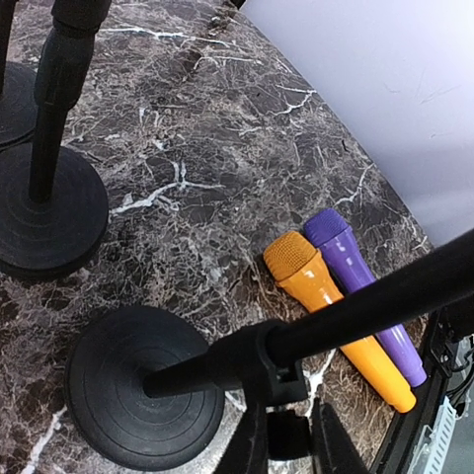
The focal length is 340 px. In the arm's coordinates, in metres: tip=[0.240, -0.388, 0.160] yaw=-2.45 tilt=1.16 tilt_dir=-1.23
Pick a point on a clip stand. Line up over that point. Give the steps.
Clip stand: at (40, 197)
Going straight down, the gripper lands at: (155, 424)
Error right in the image ≈ -0.111 m
Error up in the image ≈ 0.119 m
Image right, in the arm's axes = (cos(yaw), sin(yaw)) = (cos(-2.45), sin(-2.45)) = (-0.770, -0.638)
Image up, in the arm's axes = (-sin(yaw), cos(yaw)) = (0.638, -0.770)
Move = error right · image right + error up · image up = -0.111 · (-0.770, -0.638) + 0.119 · (0.638, -0.770) = (0.161, -0.021) m
Goal = tip + move = (0.240, -0.388) + (0.161, -0.021) = (0.401, -0.409) m
Length of the move = √(0.161² + (-0.021)²) = 0.162 m
Lined up before the move (within 0.02 m)? 0.162 ≥ 0.02, so no
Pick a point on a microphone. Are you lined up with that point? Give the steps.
Microphone: at (295, 264)
Going straight down, the gripper lands at: (155, 424)
Error right in the image ≈ 0.091 m
Error up in the image ≈ 0.139 m
Image right, in the arm's axes = (cos(yaw), sin(yaw)) = (cos(-2.45), sin(-2.45)) = (-0.770, -0.638)
Image up, in the arm's axes = (-sin(yaw), cos(yaw)) = (0.638, -0.770)
Move = error right · image right + error up · image up = 0.091 · (-0.770, -0.638) + 0.139 · (0.638, -0.770) = (0.019, -0.165) m
Goal = tip + move = (0.240, -0.388) + (0.019, -0.165) = (0.259, -0.553) m
Length of the move = √(0.019² + (-0.165)²) = 0.166 m
Lined up (within 0.02 m)? 0.166 ≥ 0.02, so no
